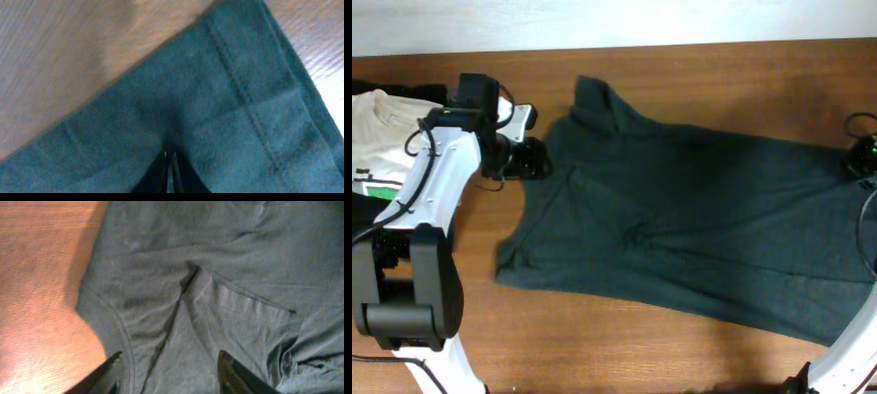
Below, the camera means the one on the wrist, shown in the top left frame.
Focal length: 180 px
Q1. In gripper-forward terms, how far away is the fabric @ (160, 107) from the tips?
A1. Approx. 1.2 cm

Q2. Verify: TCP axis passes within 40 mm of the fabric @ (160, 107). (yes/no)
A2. Yes

